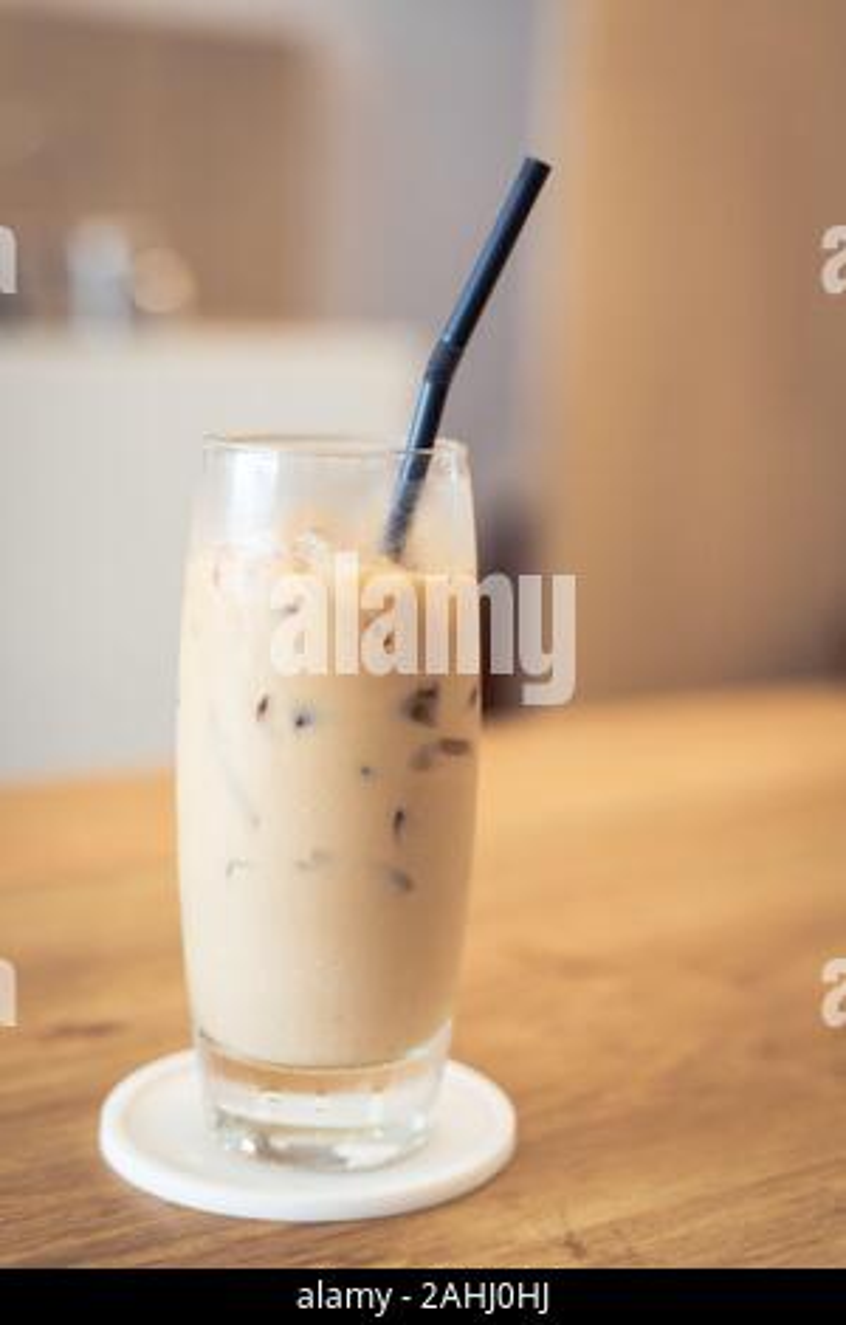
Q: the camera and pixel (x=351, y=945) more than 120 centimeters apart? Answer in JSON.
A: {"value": false}
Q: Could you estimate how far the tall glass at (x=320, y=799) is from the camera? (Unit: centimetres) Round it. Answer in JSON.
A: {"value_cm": 59}
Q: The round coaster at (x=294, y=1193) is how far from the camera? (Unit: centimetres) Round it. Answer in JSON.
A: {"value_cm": 57}
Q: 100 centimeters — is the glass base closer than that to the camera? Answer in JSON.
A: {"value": true}
